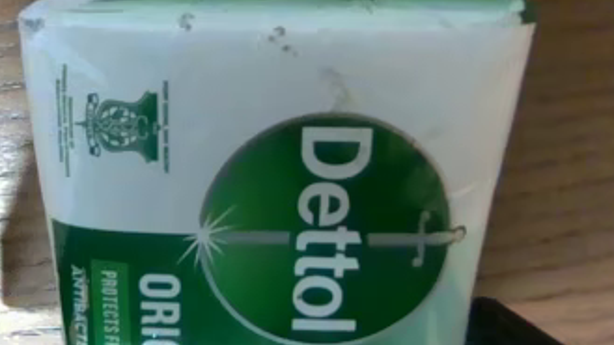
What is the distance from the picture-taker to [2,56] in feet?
0.275

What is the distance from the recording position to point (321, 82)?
60 mm

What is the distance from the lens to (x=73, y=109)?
0.060 metres

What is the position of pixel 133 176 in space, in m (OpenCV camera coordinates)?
(-0.018, 0.000, 0.062)

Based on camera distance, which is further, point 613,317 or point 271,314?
point 613,317

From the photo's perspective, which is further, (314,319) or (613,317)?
(613,317)

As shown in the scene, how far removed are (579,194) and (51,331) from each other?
9.1 cm

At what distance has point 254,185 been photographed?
2.50 inches

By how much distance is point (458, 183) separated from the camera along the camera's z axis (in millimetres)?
67

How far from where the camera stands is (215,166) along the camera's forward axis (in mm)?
62

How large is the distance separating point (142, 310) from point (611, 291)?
81 millimetres

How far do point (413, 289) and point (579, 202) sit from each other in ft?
0.150

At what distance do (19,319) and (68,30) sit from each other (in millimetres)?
66

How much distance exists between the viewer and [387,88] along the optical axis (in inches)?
2.41

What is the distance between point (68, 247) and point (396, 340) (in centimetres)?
3.9

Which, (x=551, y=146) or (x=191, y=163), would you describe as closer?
(x=191, y=163)

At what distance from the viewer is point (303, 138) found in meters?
0.062

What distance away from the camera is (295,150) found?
6.2 cm

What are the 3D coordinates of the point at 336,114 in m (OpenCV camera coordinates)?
(0.003, -0.006, 0.061)

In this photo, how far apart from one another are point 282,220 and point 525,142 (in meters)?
0.050

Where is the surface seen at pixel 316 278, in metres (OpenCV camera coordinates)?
(0.001, 0.012, 0.069)
